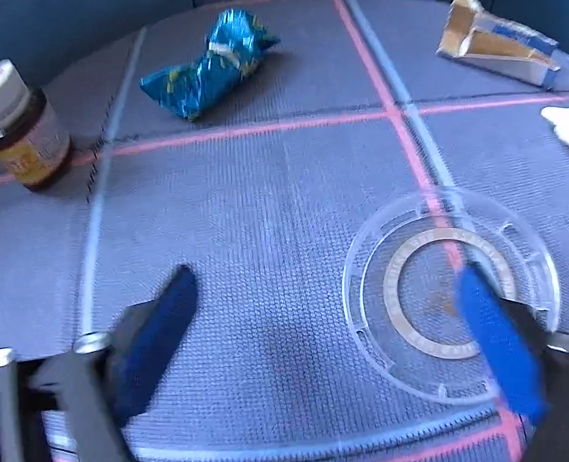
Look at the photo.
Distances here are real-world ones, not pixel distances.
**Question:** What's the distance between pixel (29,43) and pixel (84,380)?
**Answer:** approx. 0.304 metres

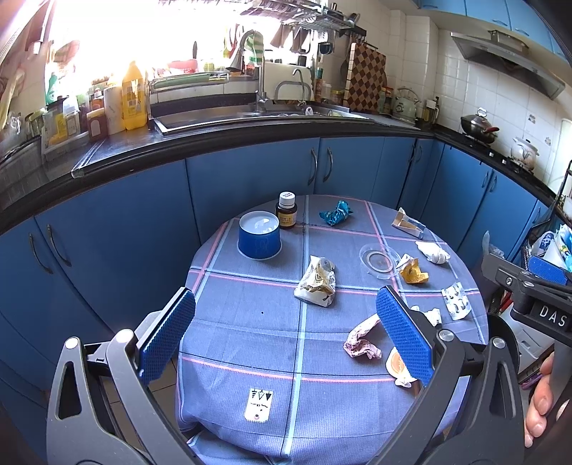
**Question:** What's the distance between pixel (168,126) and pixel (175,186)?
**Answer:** approx. 0.467 metres

